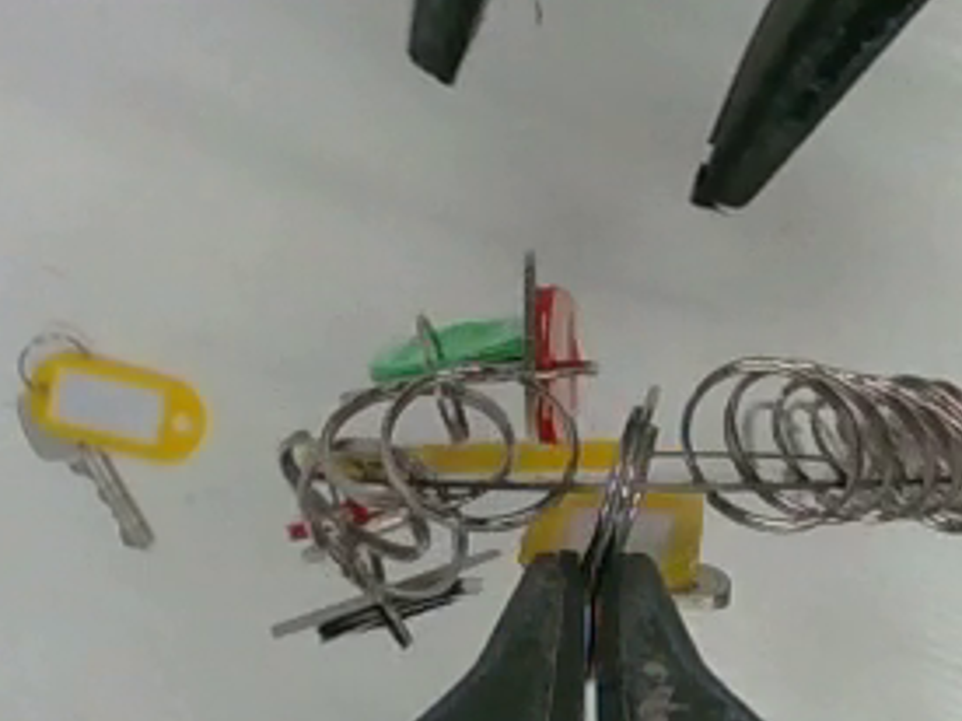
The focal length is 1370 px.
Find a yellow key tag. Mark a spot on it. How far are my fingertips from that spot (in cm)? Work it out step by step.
Where the fingertips would meet: at (591, 569), depth ≈ 14.9 cm
Yellow key tag: at (106, 404), depth ≈ 35.8 cm
Ahead = object depth − fingertip depth = 35.8 − 14.9 = 20.9 cm
Right of the fingertips ≈ -13.1 cm
Down from the fingertips ≈ -1.6 cm
Straight-line distance = √(ahead² + right² + down²) = √(20.9² + (-13.1)² + (-1.6)²) = 24.7 cm
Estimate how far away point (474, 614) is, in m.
0.351
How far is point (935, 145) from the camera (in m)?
0.326
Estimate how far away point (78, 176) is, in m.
0.356
